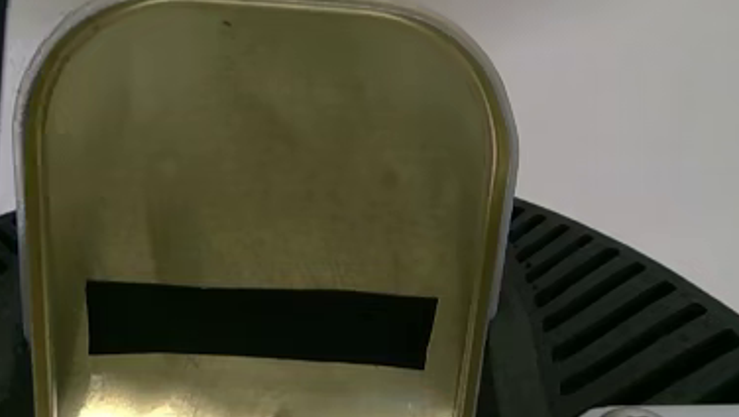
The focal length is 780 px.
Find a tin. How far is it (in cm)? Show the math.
Location: (264, 146)
Edge pixels: (24, 310), (494, 310)
Apparent span = 494 − 24 = 470 px
Physical span ≈ 5.5 cm
Distance from the camera = focal length × physical span ÷ apparent span = 780 × 5.5 ÷ 470 = 9.1 cm
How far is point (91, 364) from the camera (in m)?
0.092
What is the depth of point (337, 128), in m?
0.090
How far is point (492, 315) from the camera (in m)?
0.093
